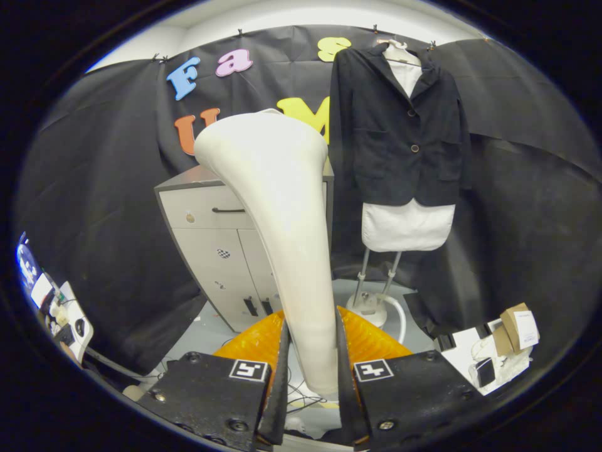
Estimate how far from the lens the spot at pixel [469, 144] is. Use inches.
16.4in, roughly.
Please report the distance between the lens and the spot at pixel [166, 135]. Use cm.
The camera is 85.4cm from the spot at pixel [166, 135].
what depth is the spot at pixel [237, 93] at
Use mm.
About 778mm from the camera.
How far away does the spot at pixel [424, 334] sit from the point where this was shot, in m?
It's 0.928m away.
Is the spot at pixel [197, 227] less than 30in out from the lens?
Yes.
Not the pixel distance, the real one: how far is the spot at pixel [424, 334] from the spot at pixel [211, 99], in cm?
Around 202.7cm, point to point.
